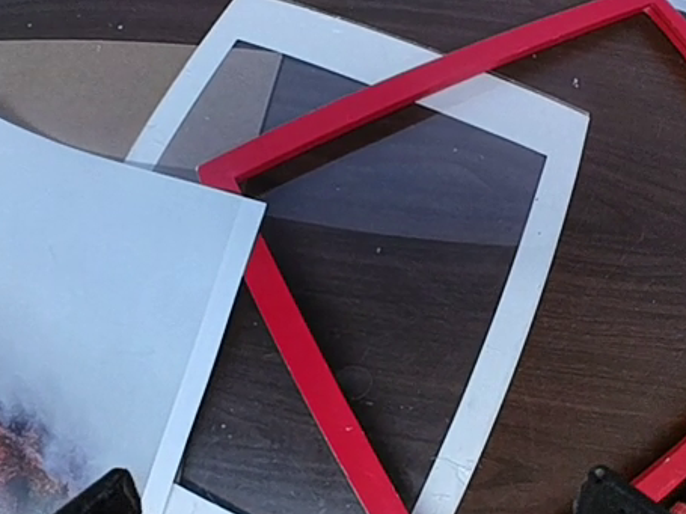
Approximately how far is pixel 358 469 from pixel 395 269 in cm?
12.6

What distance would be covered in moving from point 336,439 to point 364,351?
0.059 m

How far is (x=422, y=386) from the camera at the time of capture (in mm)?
303

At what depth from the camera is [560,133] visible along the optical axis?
1.144 feet

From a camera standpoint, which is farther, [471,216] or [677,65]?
[677,65]

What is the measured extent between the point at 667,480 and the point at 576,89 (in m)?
0.294

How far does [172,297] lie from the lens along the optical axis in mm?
317

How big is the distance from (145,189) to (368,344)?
0.186m

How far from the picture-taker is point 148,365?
0.305 metres

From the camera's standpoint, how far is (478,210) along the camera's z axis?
33.4 cm

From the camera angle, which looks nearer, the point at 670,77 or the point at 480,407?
the point at 480,407

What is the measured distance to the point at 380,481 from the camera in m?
0.266

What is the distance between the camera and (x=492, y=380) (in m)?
0.302

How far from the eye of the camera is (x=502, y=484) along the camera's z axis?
0.933 ft

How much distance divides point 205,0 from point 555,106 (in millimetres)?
303

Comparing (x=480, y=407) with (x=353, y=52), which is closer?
(x=480, y=407)

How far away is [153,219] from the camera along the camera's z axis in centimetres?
33.2

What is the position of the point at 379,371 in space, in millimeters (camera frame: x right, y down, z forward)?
(22, 70, 306)

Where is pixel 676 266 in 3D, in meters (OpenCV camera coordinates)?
(0.243, 0.009, 0.319)

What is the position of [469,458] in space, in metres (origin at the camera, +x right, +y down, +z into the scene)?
(0.076, 0.124, 0.289)

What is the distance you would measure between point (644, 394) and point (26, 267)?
443mm
